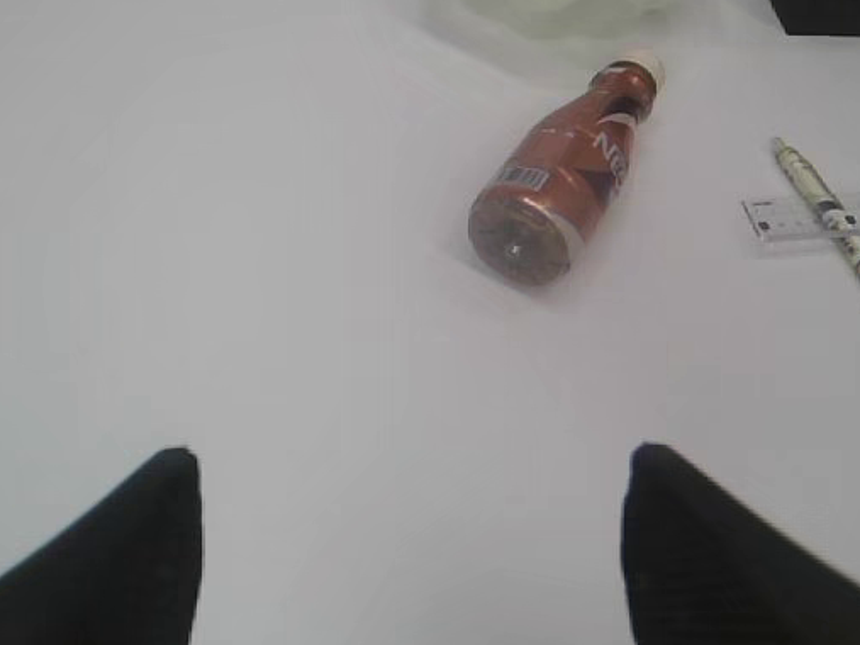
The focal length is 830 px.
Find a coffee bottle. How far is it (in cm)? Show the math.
Position in the image: (565, 187)
Opposite edges: (526, 136), (613, 199)
Span in the image = √((613 - 526)² + (199 - 136)²) = 107 px
Physical span ≈ 5.3 cm
Distance from the camera = focal length · physical span / span in the image = 830 · 5.3 / 107 = 41.1 cm
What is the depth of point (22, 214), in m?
0.44
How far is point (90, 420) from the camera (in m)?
0.37
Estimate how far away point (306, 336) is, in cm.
40.1
